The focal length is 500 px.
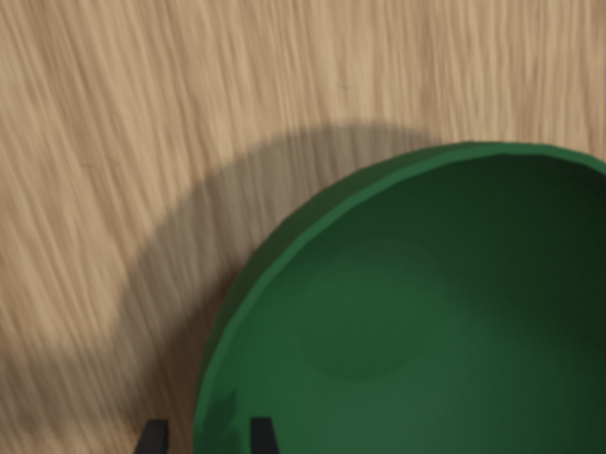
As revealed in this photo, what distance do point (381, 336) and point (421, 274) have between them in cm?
3.4

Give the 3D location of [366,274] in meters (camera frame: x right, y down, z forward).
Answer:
(0.027, 0.020, 0.221)

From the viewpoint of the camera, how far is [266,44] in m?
0.18

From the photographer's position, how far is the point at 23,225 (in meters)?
0.17

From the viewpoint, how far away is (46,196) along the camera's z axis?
168mm

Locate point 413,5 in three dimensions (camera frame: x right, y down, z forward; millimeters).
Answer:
(41, -84, 190)

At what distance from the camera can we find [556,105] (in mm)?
227

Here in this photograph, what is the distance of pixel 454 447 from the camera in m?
0.24

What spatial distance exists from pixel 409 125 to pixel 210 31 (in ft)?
0.29

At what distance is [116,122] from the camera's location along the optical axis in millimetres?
167

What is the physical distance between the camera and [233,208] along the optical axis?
194 mm

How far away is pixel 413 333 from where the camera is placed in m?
0.24

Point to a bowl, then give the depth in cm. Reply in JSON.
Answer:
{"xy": [445, 351], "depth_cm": 24.9}
